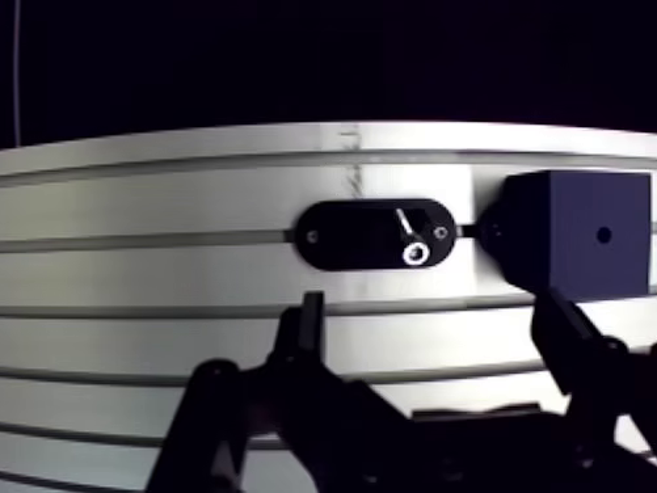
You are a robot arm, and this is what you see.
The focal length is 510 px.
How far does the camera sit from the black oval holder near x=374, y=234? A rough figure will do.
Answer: Maybe 0.32 m.
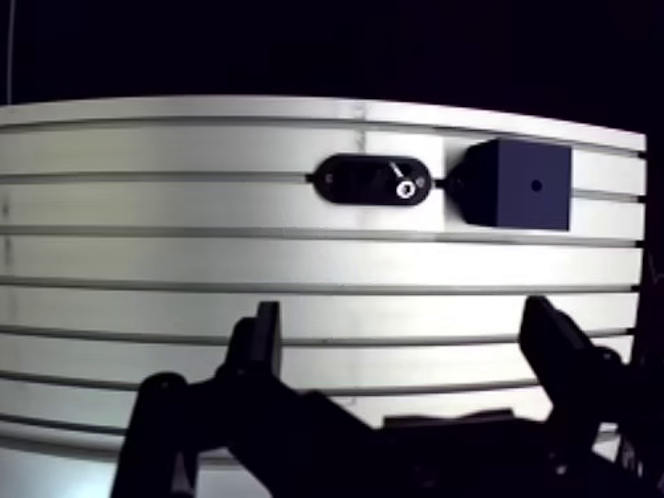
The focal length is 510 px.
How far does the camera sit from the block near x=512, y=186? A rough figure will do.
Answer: Maybe 0.40 m.
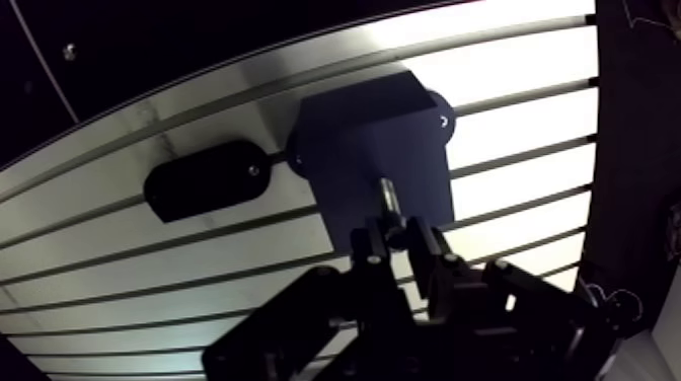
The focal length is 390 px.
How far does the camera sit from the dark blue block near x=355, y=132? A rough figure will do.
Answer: Maybe 0.19 m.
